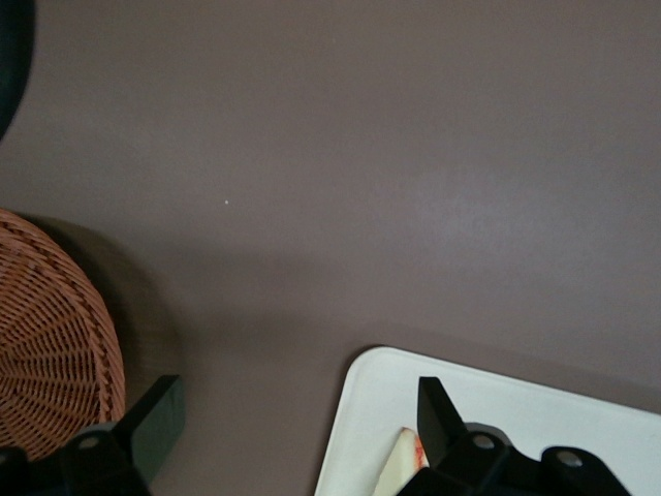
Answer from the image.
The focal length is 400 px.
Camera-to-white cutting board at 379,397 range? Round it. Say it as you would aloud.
fourteen inches

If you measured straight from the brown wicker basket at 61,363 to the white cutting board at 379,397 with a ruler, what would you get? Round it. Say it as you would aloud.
eleven inches

